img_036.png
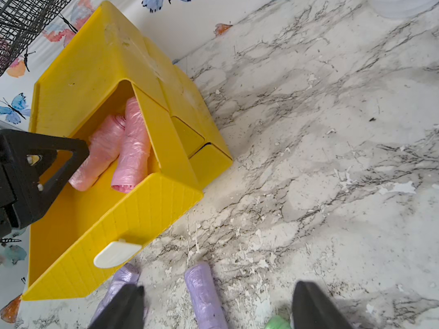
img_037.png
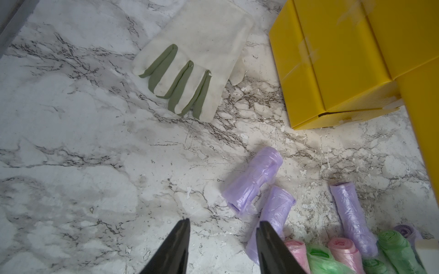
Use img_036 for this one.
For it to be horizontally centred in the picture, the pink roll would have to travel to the right.
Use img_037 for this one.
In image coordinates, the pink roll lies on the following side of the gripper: right.
